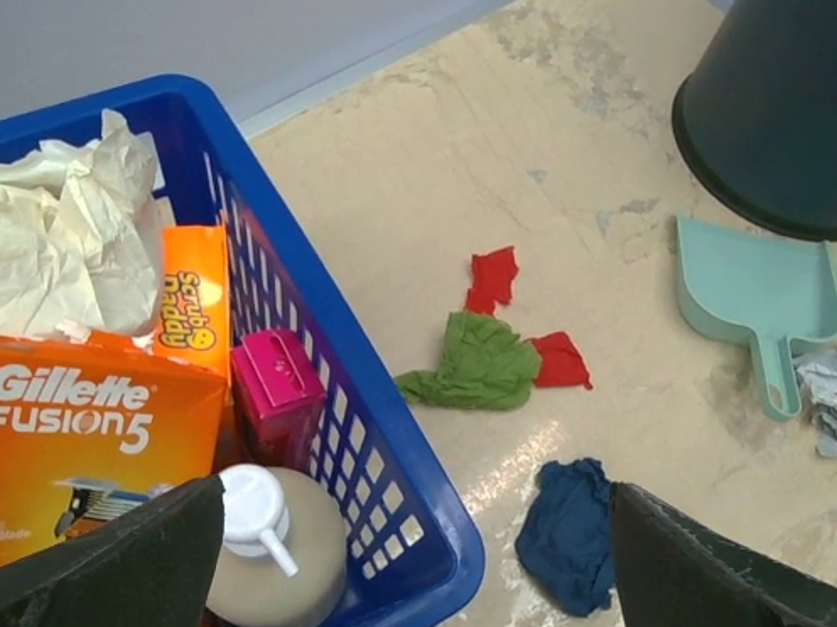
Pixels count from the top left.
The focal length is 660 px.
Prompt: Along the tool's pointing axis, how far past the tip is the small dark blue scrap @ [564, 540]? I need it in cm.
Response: Approximately 13.7 centimeters.

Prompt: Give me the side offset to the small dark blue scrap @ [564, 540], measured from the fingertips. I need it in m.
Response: 0.086 meters to the right.

